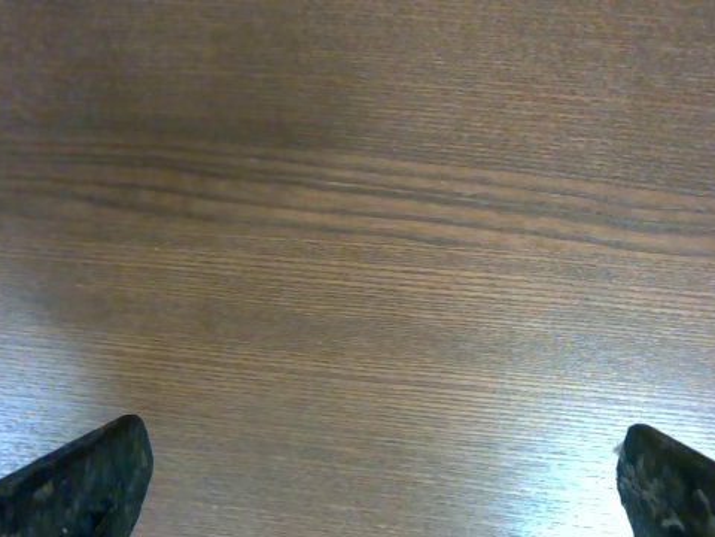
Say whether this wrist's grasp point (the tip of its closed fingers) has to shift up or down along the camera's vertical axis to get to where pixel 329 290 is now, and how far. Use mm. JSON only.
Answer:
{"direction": "up", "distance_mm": 24}

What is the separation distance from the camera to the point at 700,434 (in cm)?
21.4

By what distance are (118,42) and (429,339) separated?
20.9cm

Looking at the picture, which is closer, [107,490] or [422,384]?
[107,490]

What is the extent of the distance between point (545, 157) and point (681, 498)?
0.578 ft

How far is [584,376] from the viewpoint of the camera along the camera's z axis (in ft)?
0.721

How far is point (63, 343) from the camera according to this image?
0.248m

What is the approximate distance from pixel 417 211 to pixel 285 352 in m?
0.093

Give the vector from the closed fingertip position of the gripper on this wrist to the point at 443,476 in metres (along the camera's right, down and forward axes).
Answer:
(0.035, 0.064, 0.133)

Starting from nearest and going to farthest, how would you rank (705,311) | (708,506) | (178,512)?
(708,506) → (705,311) → (178,512)

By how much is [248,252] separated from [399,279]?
0.074 m

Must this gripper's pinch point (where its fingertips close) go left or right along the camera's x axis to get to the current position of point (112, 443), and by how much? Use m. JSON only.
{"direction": "left", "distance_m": 0.048}

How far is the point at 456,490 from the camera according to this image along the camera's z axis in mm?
227

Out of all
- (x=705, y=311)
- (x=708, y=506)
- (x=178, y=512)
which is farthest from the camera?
(x=178, y=512)

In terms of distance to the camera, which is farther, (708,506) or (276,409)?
(276,409)

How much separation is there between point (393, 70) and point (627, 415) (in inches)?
7.72

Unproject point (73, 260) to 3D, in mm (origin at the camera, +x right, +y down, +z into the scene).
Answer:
(-139, -4, 246)

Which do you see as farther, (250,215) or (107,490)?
(250,215)

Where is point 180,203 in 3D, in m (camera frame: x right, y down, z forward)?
(-0.085, -0.031, 0.240)

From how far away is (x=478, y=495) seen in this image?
226 mm

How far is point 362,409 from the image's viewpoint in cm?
23.2

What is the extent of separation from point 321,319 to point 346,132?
3.55 inches

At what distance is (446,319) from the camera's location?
22.7 cm

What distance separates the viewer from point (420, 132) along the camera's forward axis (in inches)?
8.94

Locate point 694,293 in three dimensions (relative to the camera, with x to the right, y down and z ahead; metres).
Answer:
(0.157, 0.011, 0.214)

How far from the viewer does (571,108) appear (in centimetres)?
21.9

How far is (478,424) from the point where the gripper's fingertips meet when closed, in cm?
14.6
